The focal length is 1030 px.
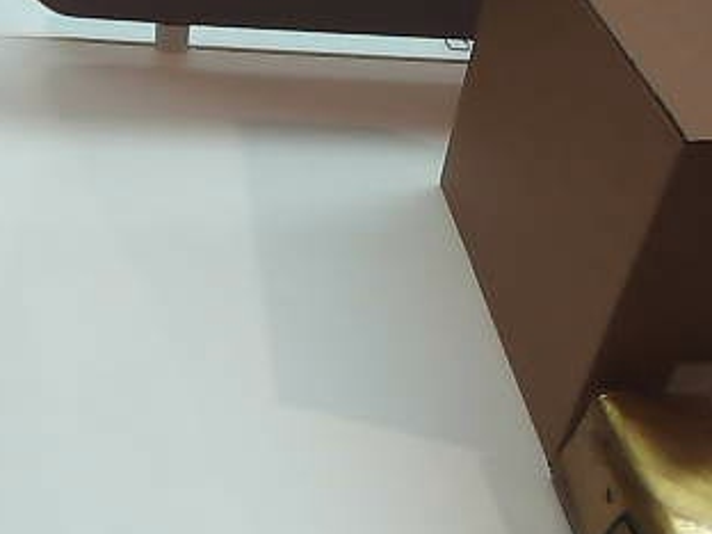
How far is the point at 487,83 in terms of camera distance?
58.5 centimetres

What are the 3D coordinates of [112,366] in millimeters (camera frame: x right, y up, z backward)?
(-117, -47, -488)

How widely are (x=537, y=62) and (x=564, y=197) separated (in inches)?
2.96

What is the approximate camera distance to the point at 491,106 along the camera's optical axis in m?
0.58

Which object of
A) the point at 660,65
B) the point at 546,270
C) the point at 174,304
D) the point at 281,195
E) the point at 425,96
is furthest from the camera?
the point at 425,96

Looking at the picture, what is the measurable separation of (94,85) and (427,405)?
1.123ft

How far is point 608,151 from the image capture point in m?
0.44

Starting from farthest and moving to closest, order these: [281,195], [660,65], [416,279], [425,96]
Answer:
1. [425,96]
2. [281,195]
3. [416,279]
4. [660,65]

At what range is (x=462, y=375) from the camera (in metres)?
0.53

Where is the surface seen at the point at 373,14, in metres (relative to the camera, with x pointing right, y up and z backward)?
(0.011, 0.174, -0.745)

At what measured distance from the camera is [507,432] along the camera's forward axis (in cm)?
50.1

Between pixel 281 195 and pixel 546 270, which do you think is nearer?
pixel 546 270

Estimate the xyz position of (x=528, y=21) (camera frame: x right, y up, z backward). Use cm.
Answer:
(8.3, 11.9, -53.0)

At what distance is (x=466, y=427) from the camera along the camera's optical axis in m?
0.50

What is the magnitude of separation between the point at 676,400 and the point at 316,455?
0.15 meters

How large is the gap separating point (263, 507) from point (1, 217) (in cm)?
24.2

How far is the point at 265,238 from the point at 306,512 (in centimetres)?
19.8

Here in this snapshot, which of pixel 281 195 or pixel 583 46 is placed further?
pixel 281 195

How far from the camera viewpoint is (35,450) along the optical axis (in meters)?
0.44

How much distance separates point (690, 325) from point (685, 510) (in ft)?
0.26

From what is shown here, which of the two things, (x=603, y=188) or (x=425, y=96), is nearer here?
(x=603, y=188)

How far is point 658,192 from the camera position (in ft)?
1.30

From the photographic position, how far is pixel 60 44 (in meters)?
0.73
